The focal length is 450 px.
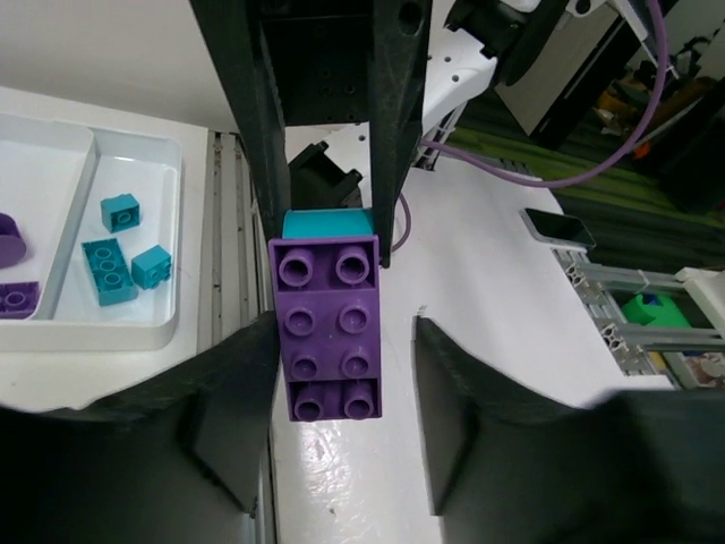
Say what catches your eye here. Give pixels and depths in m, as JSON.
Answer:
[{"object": "purple lego", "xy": [332, 329], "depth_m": 0.136}]

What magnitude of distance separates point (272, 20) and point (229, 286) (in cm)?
38.1

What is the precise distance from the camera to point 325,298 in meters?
0.133

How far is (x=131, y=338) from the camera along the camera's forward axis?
15.06 inches

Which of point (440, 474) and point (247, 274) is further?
point (247, 274)

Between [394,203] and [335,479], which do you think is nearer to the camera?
[394,203]

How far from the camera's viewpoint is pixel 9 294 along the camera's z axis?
14.53 inches

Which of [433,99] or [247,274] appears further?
[247,274]

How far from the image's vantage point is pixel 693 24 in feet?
11.389

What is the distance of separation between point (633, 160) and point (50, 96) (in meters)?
4.487

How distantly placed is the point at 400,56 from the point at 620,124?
4.809 metres

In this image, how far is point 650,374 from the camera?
65.4cm

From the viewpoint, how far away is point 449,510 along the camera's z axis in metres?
0.083

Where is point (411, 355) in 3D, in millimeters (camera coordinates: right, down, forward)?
(57, 92, 517)

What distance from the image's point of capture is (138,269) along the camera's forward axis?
1.382 ft

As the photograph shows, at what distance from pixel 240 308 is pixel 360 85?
13.97 inches

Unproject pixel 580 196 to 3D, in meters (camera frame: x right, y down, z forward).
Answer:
(1.485, -0.541, 3.013)

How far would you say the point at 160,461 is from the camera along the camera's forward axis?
0.201 feet
